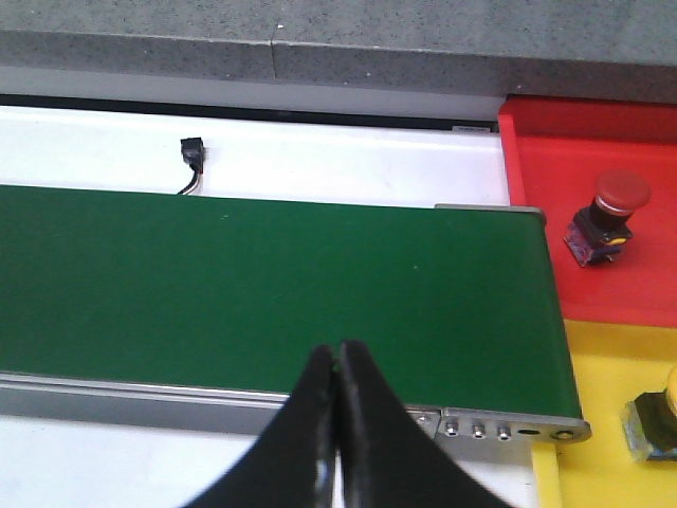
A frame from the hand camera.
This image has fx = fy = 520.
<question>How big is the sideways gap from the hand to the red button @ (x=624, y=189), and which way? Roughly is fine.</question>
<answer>Right by 0.20 m.</answer>
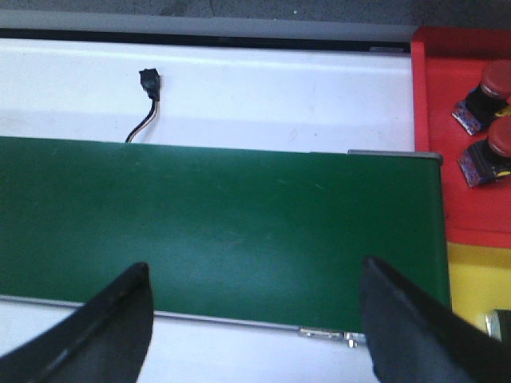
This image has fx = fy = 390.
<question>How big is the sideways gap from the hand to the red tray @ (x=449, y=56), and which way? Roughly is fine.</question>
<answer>Right by 0.22 m.</answer>
